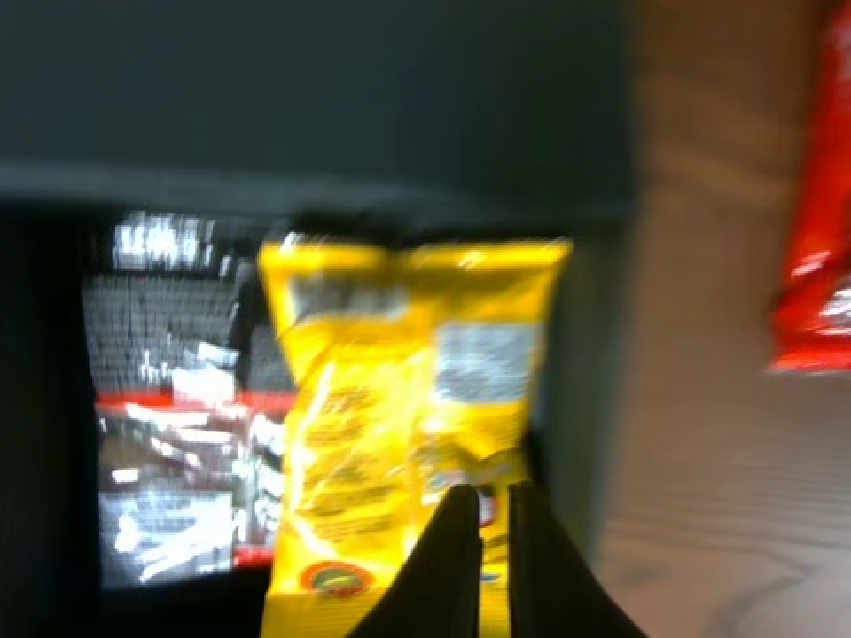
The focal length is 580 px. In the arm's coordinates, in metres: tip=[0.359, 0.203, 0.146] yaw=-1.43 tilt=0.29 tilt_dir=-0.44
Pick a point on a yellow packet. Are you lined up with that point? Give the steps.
Yellow packet: at (353, 346)
Spot straight below the gripper: (436, 354)
Offset right in the image ≈ -0.029 m
Offset up in the image ≈ 0.004 m
Image right, in the arm's axes = (cos(yaw), sin(yaw)) = (cos(-1.43), sin(-1.43)) = (0.140, -0.990)
Image up, in the arm's axes = (-sin(yaw), cos(yaw)) = (0.990, 0.140)
Move = offset right × image right + offset up × image up = -0.029 × (0.140, -0.990) + 0.004 × (0.990, 0.140) = (0.000, 0.029) m
New position = tip + move = (0.359, 0.203) + (0.000, 0.029) = (0.359, 0.232) m
Length of the move = √(0.000² + 0.029²) = 0.029 m
Lined up (within 0.02 m)? 0.029 ≥ 0.02, so no
